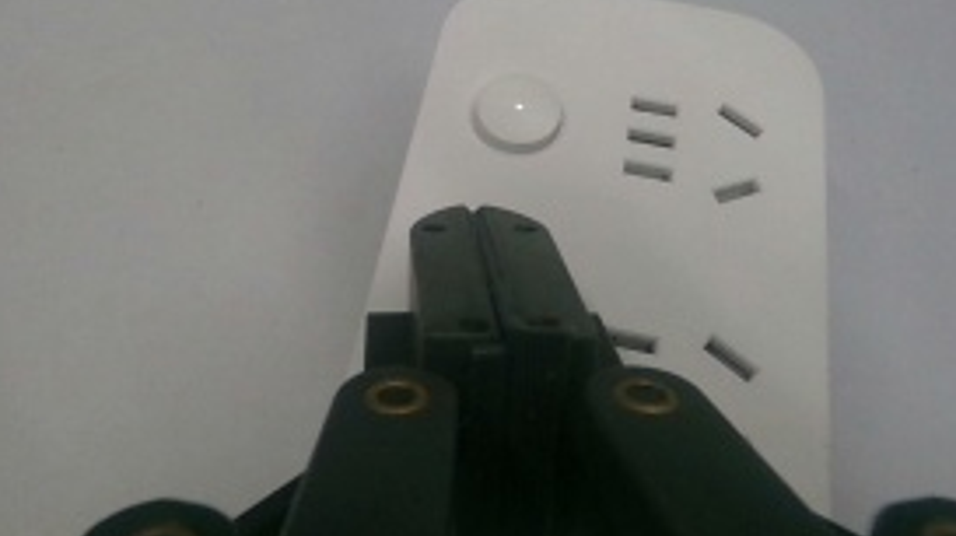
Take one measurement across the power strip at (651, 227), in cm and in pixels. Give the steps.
Actual size ≈ 6.5 cm
Edge pixels: (409, 160), (824, 275)
Apparent size = √((824 - 409)² + (275 - 160)²) = 431 px
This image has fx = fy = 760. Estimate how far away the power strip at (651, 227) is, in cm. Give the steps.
Distance from the camera = focal length · actual size / apparent size = 760 · 6.5 / 431 = 11.5 cm
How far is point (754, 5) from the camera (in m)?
0.18
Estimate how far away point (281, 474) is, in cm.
13.2
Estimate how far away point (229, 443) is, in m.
0.14
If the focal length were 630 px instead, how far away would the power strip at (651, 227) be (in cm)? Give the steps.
Distance from the camera = focal length · actual size / apparent size = 630 · 6.5 / 431 = 9.5 cm
